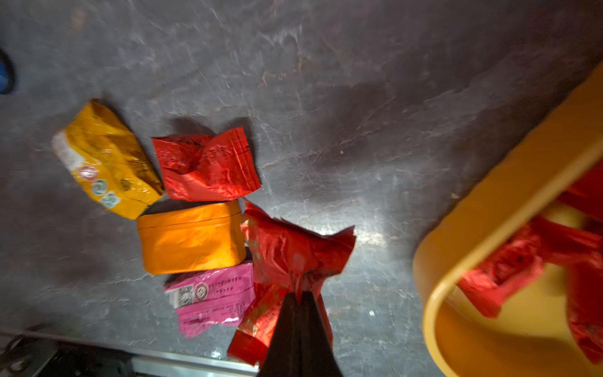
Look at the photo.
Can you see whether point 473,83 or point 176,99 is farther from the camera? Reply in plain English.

It would be point 176,99.

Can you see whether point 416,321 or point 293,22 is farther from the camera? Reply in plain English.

It would be point 416,321.

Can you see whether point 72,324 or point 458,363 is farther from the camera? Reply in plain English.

It would be point 72,324.

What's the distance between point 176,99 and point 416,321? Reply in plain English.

It's about 299 millimeters.

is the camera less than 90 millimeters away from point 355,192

No

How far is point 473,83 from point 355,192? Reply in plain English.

Approximately 112 millimeters.

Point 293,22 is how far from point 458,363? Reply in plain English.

About 254 millimeters, straight-line.

